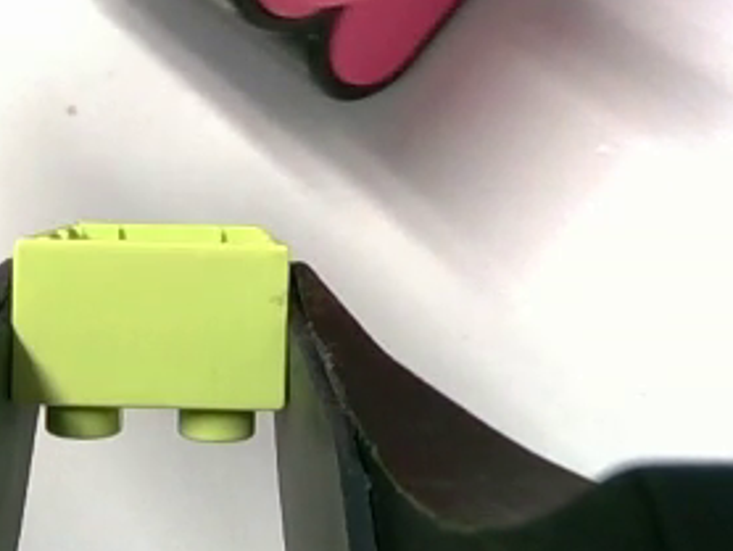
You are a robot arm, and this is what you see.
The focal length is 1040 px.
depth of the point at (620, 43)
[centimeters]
40.2 cm.

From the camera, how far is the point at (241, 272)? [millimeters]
It's about 122 mm away.

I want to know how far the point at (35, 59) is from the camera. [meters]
The depth is 0.551 m.

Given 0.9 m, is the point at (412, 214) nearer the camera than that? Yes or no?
yes

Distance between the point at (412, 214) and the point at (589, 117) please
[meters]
Approximately 0.076 m.

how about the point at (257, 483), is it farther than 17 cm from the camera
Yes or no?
yes

